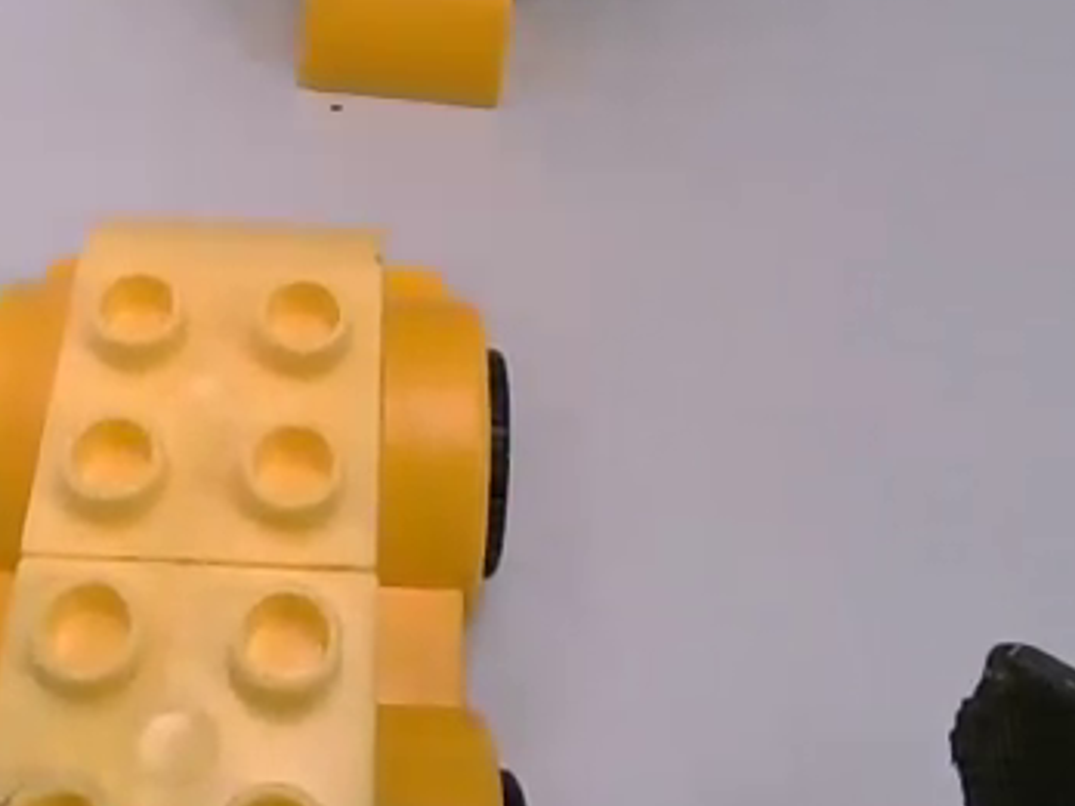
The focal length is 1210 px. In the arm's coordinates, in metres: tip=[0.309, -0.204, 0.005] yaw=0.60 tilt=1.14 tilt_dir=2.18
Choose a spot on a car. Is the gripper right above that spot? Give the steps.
Car: pixel (193, 541)
Spot straight below the gripper: (376, 730)
Error right in the picture ≈ -0.017 m
Error up in the picture ≈ 0.016 m
Picture right, in the arm's axes = (cos(yaw), sin(yaw)) = (cos(0.60), sin(0.60)) = (0.825, 0.565)
Picture up, in the arm's axes = (-sin(yaw), cos(yaw)) = (-0.565, 0.825)
Move = error right * picture right + error up * picture up = -0.017 * (0.825, 0.565) + 0.016 * (-0.565, 0.825) = (-0.023, 0.004) m
Target = tip + move = (0.309, -0.204) + (-0.023, 0.004) = (0.286, -0.200) m
Length of the move = sqrt((-0.023)^2 + 0.004^2) = 0.023 m
Lined up (within 0.02 m)? 0.023 >= 0.02, so no
